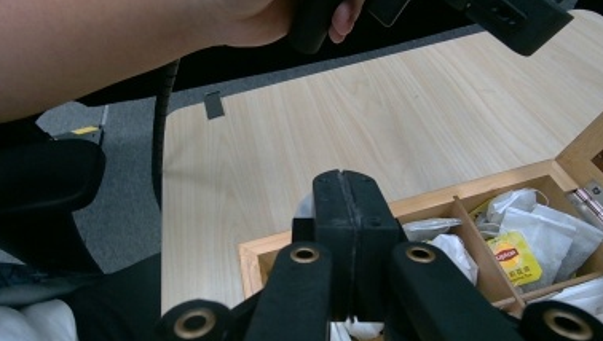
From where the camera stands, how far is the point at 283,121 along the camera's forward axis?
406mm

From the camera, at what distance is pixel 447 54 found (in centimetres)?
44.7

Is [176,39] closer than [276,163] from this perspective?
Yes

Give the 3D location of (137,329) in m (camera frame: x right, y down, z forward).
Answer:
(-0.151, 0.148, 0.322)

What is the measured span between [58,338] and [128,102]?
1379 mm

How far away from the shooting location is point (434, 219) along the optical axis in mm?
228

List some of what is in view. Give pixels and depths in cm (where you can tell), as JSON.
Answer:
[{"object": "tea bag", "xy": [302, 214]}, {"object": "yellow tag", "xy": [516, 260], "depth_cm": 21.2}]

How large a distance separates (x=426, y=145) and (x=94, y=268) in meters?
0.44

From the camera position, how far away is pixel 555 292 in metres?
0.19

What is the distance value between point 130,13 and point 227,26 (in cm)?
5.6

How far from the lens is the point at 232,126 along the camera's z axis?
0.41m

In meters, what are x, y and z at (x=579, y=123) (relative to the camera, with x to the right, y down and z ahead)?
(0.288, -0.049, 0.349)

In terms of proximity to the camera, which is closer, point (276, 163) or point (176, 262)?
point (176, 262)

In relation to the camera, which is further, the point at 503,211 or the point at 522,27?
the point at 503,211

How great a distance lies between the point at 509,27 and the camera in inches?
6.17

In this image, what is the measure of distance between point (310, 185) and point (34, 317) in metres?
0.28

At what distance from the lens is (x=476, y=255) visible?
21.5cm

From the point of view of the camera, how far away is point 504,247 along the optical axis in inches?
8.49
